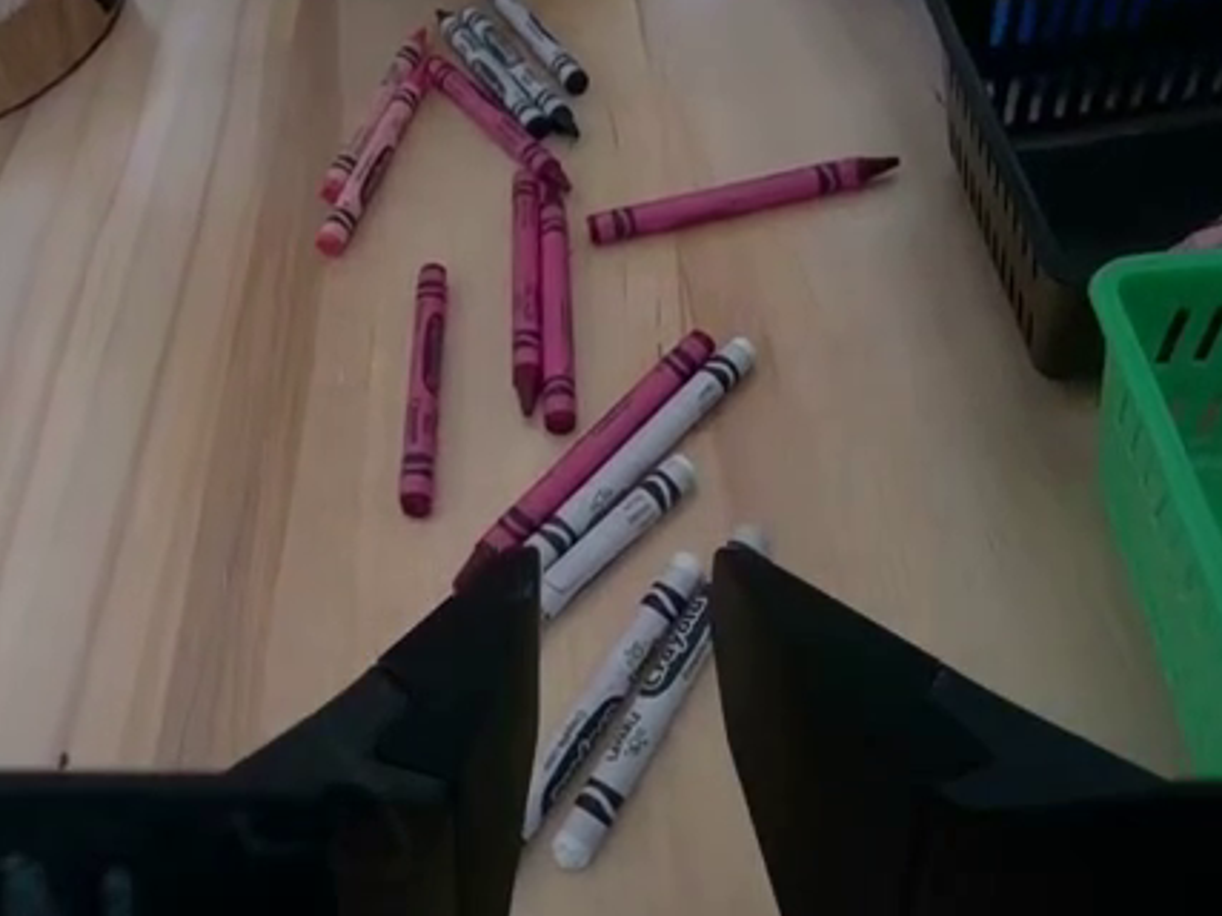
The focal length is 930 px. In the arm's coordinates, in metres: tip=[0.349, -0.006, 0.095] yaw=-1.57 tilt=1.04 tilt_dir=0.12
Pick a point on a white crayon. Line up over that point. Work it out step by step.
White crayon: pixel (628, 705)
Spot straight below the gripper: (698, 829)
Offset right in the picture ≈ -0.012 m
Offset up in the picture ≈ 0.025 m
Picture right, in the arm's axes = (cos(yaw), sin(yaw)) = (cos(-1.57), sin(-1.57)) = (0.001, -1.000)
Picture up, in the arm's axes = (-sin(yaw), cos(yaw)) = (1.000, 0.001)
Move = offset right * picture right + offset up * picture up = -0.012 * (0.001, -1.000) + 0.025 * (1.000, 0.001) = (0.025, 0.012) m
New position = tip + move = (0.349, -0.006) + (0.025, 0.012) = (0.374, 0.006) m
Distance to move = sqrt(0.025^2 + 0.012^2) = 0.028 m
Lined up already (within 0.02 m)? 0.028 >= 0.02, so no
